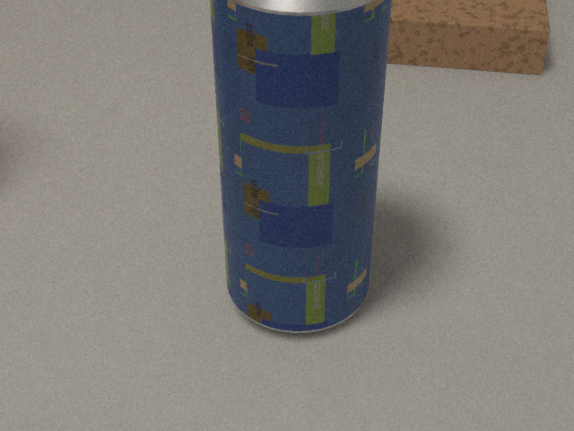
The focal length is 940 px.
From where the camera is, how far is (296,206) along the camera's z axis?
0.292 metres

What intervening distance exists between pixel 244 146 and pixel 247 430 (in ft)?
0.304

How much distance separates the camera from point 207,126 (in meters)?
0.431

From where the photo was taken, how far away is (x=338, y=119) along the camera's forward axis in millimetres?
273

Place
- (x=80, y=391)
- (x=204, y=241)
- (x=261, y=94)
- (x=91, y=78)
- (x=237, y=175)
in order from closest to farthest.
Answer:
(x=261, y=94) < (x=237, y=175) < (x=80, y=391) < (x=204, y=241) < (x=91, y=78)

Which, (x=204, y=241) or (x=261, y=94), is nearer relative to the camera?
(x=261, y=94)

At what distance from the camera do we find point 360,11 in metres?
0.253

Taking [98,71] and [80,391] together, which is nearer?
[80,391]

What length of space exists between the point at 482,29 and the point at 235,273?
0.200 m

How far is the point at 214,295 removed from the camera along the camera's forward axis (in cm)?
35.0

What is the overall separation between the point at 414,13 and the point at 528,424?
0.743 ft

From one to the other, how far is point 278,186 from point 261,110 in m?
0.027

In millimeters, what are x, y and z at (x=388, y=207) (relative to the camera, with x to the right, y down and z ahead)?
(42, -3, 388)

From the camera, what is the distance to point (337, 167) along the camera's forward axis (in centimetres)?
28.5

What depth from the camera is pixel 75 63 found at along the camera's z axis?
47.2 centimetres

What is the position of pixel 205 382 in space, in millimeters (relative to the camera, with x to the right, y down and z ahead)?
(-28, 57, 319)

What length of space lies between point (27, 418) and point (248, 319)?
0.276 ft

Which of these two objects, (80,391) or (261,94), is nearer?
(261,94)

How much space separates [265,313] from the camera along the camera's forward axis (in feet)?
1.075

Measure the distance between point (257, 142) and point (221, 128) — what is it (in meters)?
0.019

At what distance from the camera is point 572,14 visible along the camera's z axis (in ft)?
1.673

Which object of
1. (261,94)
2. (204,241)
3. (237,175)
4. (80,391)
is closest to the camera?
(261,94)

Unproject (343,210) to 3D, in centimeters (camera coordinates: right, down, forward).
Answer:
(1.8, -0.2, 29.8)
